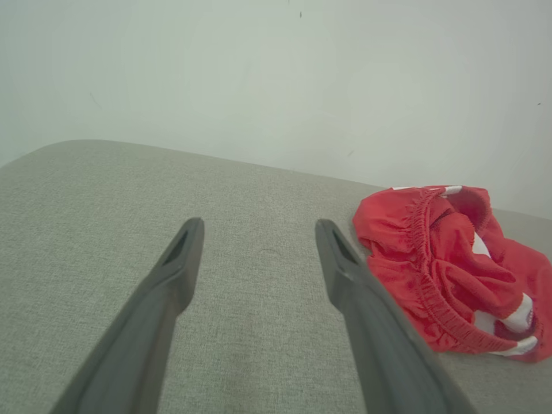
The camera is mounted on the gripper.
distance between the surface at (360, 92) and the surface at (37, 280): 63.8 cm
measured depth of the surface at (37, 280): 19.4 cm
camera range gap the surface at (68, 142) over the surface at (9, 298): 27.9 cm
